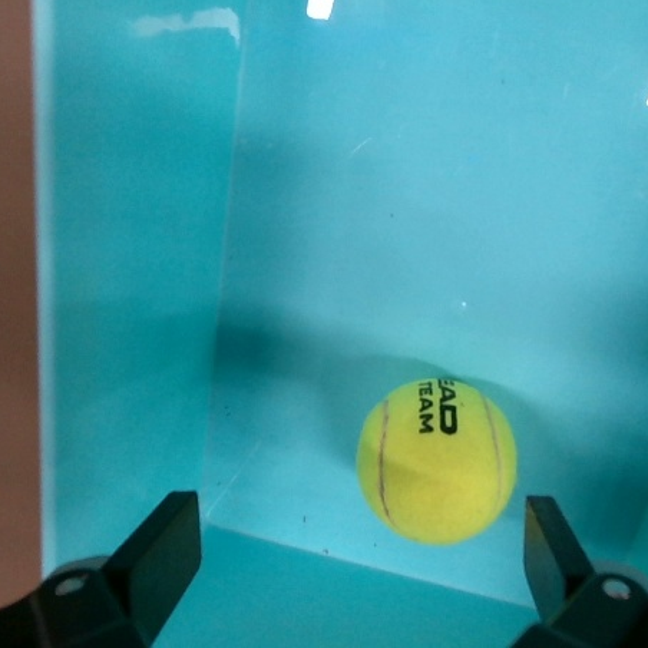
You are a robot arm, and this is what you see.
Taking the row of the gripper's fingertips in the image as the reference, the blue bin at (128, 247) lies above it.
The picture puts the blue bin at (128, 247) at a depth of 181 millimeters.
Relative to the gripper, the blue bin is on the left.
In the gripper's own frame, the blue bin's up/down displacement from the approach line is 77 millimeters up.
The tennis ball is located 42 millimeters from the end effector's fingertips.
